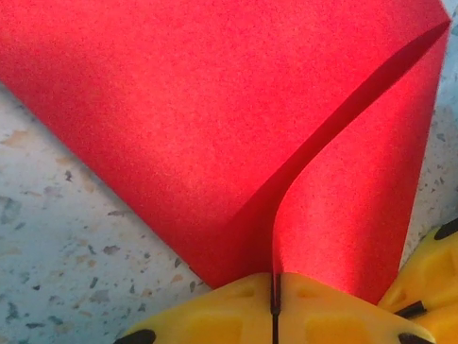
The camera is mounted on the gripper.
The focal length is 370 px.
the layered red paper @ x=240, y=77 offset left or right of the jaws (cm): left: 0.8
forward TCP travel left to the layered red paper @ x=240, y=77 (cm): 1.2
fingers-to-layered red paper @ x=240, y=77 vertical offset, gripper frame (cm): up: 5.2
